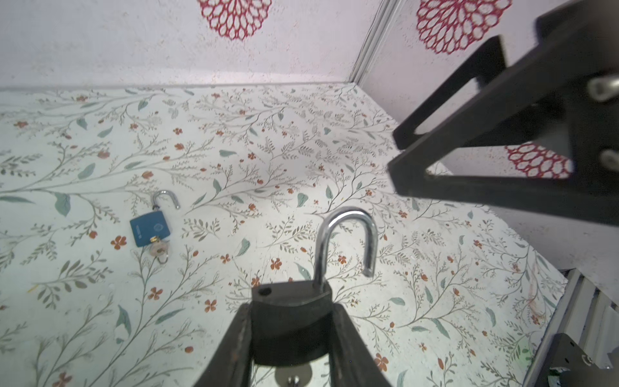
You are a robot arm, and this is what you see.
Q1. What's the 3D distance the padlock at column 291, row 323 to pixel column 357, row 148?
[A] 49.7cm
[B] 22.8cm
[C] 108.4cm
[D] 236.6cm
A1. [A] 49.7cm

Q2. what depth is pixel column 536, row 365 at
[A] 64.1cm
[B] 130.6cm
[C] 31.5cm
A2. [C] 31.5cm

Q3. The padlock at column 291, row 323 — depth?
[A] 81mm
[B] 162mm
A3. [A] 81mm

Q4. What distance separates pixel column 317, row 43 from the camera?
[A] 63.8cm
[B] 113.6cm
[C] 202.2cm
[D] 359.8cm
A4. [A] 63.8cm

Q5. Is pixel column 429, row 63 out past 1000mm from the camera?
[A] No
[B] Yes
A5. [A] No

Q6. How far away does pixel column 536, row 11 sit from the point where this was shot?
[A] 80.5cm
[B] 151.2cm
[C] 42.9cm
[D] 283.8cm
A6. [C] 42.9cm

